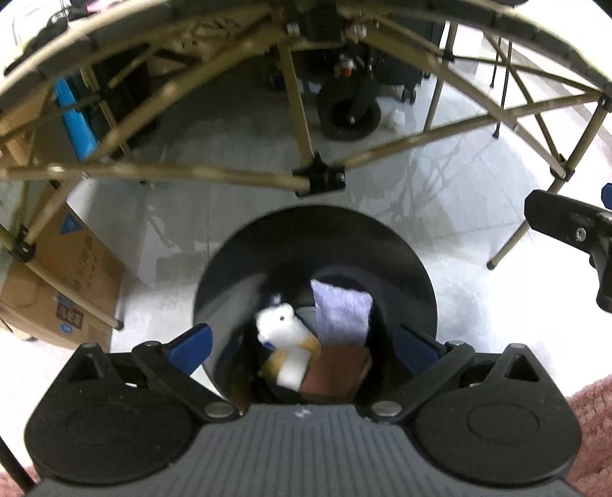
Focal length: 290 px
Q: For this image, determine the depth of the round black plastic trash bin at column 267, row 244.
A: ~33.2 cm
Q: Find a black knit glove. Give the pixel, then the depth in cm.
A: Black knit glove not found
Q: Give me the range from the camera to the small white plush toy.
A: ~40.3 cm
